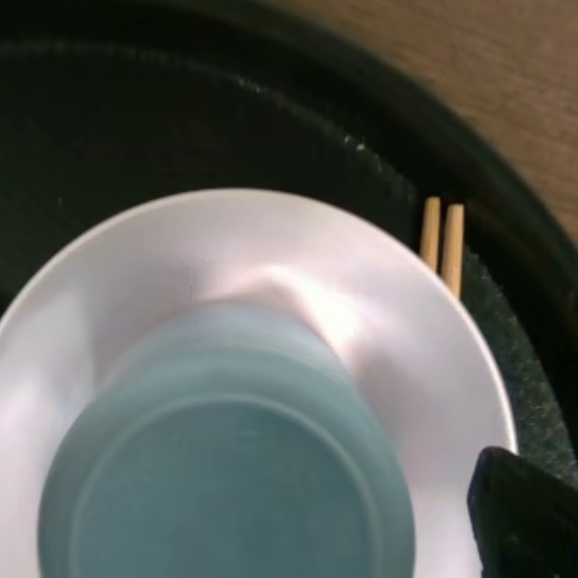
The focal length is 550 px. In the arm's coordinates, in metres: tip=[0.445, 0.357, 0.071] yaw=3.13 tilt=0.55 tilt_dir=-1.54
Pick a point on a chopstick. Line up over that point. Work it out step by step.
Chopstick: pixel (453, 252)
Spot straight below the gripper: (211, 472)
Offset right in the image ≈ 0.067 m
Offset up in the image ≈ 0.048 m
Image right, in the arm's axes = (cos(yaw), sin(yaw)) = (cos(3.13), sin(3.13)) = (-1.000, 0.012)
Image up, in the arm's axes = (-sin(yaw), cos(yaw)) = (-0.012, -1.000)
Move = offset right · image right + offset up · image up = 0.067 · (-1.000, 0.012) + 0.048 · (-0.012, -1.000) = (-0.068, -0.047) m
New position = tip + move = (0.445, 0.357) + (-0.068, -0.047) = (0.377, 0.310) m
Length of the move = √((-0.068)² + (-0.047)²) = 0.083 m
Lined up to begin with (within 0.02 m)? 0.083 ≥ 0.02, so no
